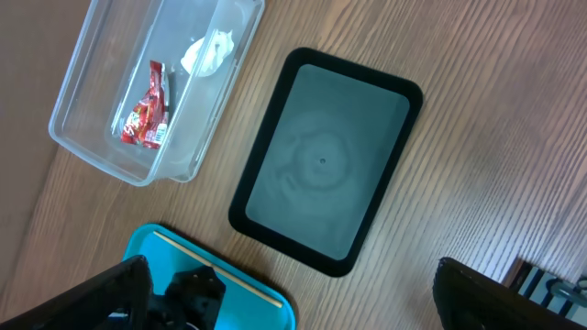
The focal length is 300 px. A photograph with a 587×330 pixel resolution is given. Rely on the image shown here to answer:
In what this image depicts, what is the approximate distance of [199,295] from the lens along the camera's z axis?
0.342 meters

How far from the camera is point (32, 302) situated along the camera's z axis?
0.564 m

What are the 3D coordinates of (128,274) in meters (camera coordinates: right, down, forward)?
(-0.045, 0.031, 0.083)

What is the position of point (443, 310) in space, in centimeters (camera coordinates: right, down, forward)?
(4.6, 4.4, 8.9)

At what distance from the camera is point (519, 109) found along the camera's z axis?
14.66 inches

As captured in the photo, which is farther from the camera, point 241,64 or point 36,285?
point 36,285

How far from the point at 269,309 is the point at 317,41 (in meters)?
0.405

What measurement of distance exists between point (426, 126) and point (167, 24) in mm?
433

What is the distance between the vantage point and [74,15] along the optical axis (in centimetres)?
47.9

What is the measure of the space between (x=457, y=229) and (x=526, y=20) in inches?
10.94

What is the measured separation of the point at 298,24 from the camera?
43.8cm

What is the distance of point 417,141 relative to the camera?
1.315 ft

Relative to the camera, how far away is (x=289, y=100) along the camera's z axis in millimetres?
440

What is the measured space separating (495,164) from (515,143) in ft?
0.113

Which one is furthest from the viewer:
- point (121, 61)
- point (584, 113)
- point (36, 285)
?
point (36, 285)

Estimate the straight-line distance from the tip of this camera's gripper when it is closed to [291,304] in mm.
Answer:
392

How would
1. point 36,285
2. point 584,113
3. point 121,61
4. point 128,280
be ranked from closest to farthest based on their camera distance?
point 128,280, point 584,113, point 121,61, point 36,285

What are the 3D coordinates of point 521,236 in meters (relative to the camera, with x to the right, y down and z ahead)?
(0.293, 0.093, 0.374)

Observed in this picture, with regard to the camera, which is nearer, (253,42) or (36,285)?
(253,42)

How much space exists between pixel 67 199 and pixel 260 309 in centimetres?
40.6

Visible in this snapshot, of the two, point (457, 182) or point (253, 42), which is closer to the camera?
point (457, 182)

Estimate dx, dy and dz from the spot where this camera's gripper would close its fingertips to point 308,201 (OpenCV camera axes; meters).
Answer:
(0.026, 0.020, 0.340)

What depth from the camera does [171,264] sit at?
1.604 feet

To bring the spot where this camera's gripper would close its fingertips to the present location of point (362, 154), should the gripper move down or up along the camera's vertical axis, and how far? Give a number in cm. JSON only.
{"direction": "up", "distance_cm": 4.8}

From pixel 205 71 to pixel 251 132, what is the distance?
109mm

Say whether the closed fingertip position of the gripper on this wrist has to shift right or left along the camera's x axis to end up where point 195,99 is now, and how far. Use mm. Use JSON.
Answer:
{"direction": "left", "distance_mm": 129}

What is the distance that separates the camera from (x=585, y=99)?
356 mm
